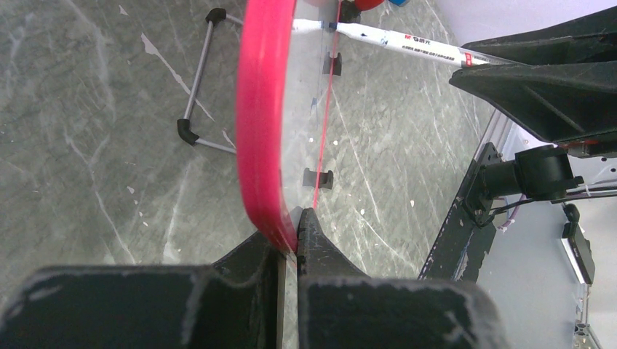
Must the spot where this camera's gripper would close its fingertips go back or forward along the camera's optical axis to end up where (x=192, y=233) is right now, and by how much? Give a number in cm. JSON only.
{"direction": "forward", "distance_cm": 11.6}

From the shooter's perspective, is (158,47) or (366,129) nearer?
(158,47)

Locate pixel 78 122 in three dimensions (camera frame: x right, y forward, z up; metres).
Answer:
(-0.171, 0.232, 0.040)

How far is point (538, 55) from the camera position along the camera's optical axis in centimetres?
16.8

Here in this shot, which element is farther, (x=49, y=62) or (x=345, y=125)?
(x=345, y=125)

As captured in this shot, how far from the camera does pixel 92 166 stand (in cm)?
23.2

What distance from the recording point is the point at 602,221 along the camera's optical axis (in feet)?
2.831

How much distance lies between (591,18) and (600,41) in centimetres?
1.2

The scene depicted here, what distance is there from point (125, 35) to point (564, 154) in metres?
0.584

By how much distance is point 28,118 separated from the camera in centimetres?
21.5

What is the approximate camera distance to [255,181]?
0.227ft

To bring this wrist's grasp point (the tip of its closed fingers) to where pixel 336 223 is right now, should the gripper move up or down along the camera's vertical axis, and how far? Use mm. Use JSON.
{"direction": "down", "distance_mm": 37}

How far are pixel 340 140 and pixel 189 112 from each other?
185mm

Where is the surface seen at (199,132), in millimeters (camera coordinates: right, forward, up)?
(-98, 285, 40)

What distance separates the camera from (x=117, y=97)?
251 mm

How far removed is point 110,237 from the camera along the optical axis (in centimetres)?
23.0

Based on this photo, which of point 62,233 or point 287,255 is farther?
point 62,233

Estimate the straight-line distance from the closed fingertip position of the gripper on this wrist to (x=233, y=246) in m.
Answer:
0.155

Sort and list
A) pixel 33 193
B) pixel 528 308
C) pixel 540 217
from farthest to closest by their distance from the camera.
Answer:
pixel 540 217
pixel 528 308
pixel 33 193

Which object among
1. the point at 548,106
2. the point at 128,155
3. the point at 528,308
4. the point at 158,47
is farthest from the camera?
the point at 528,308

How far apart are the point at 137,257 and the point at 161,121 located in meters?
0.113

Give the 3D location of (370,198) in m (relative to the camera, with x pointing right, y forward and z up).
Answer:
(0.081, 0.406, -0.028)

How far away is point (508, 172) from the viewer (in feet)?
1.766

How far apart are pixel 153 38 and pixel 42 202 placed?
0.527 ft

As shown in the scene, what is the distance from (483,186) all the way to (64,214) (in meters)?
0.606

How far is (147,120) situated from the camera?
26.0cm

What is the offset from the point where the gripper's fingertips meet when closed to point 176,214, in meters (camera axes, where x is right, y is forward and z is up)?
(-0.103, 0.111, -0.014)
